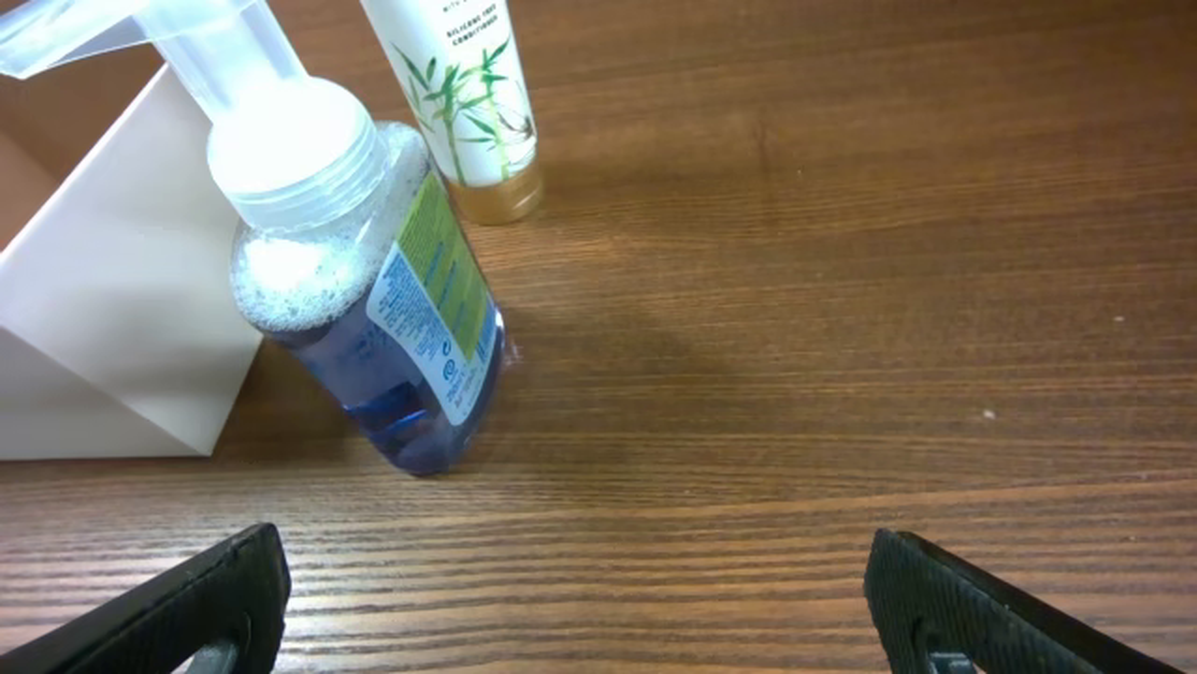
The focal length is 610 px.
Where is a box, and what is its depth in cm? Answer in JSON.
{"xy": [126, 336], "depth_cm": 20.1}
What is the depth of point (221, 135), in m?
0.145
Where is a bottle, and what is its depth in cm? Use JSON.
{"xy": [446, 38], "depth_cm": 23.3}
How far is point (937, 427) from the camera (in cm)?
20.9
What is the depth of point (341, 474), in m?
0.235
